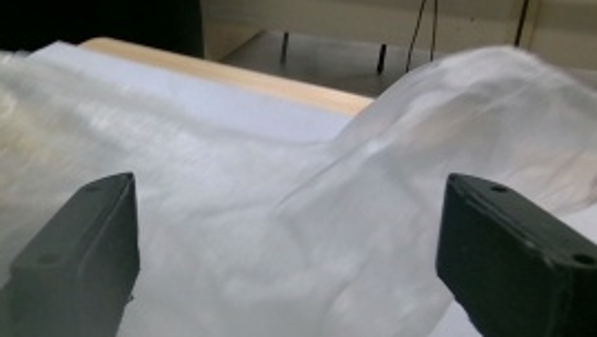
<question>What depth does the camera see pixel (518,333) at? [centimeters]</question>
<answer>7.7 centimeters</answer>
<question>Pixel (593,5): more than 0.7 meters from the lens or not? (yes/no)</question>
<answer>Yes</answer>
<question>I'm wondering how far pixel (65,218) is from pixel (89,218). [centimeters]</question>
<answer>0.4 centimeters</answer>
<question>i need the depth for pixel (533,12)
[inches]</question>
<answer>54.9 inches</answer>
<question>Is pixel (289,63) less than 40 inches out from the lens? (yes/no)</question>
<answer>No</answer>
